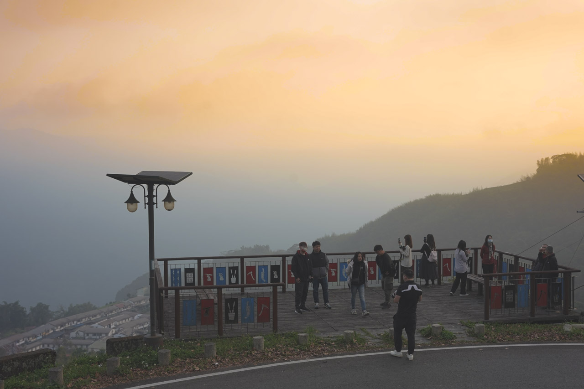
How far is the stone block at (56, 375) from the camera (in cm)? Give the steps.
Edge pixels: (57, 366), (57, 385)
Actual size ≈ 35.2 cm
Size in pixels = 385 - 366 = 19 px
Focal length ≈ 490 px
Distance from the camera = focal length × actual size / size in pixels = 490 × 35.2 / 19 = 907.8 cm
